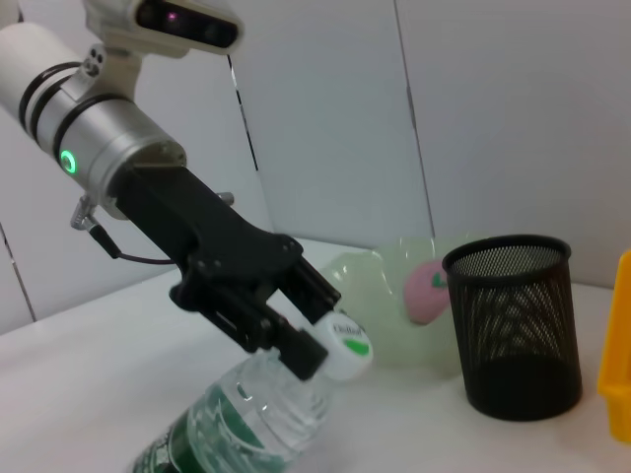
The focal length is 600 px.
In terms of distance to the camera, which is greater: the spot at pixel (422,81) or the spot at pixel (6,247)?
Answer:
the spot at pixel (6,247)
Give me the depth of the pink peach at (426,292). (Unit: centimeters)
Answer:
55.8 cm
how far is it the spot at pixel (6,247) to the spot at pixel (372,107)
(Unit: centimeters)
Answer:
55.4 cm
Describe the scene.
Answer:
A silver robot arm with a black gripper and a camera mounted on it is at the white cap of a tilted clear bottle with a green label. Behind it on a white table are a pale green bowl holding a pink fruit-like object and a black mesh cup. Part of something yellow shows at the right edge, and pale panels form the background.
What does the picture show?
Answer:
A robot arm's black gripper at the cap of a clear bottle, with a pale green bowl and a black mesh cup on the white table behind.
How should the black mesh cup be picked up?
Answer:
Grip its sides or rim gently, keeping it upright.
